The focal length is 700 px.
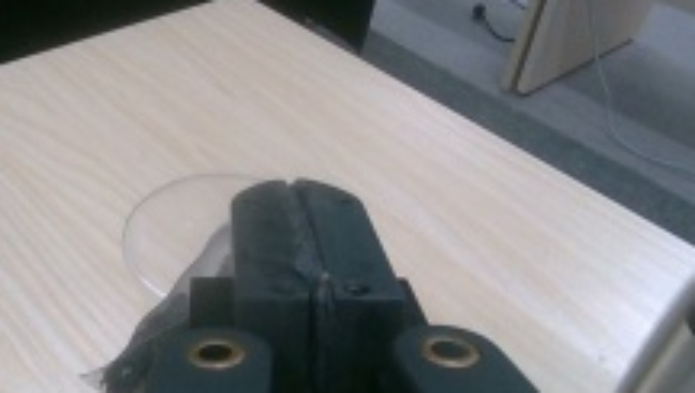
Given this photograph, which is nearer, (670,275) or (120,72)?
(670,275)

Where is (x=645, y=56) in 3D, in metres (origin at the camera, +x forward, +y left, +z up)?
(2.030, -0.780, 0.376)

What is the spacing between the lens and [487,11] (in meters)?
2.10

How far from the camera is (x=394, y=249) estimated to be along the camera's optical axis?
388 mm

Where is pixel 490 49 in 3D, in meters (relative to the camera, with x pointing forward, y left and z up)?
(1.954, -0.370, 0.391)

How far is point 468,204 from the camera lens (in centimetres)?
42.7

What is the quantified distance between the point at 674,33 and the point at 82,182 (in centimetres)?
211.9

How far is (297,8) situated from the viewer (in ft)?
4.25

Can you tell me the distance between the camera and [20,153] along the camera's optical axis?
40.0 cm

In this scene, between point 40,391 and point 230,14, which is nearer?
point 40,391

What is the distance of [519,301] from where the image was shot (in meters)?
0.38

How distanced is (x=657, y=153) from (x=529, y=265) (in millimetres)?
1417

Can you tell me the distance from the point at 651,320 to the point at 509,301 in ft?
0.23

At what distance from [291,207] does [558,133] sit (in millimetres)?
1645

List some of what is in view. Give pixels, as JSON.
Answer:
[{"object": "clear glass", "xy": [188, 227]}]

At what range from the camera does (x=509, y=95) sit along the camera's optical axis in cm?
178.8

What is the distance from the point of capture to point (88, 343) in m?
0.31
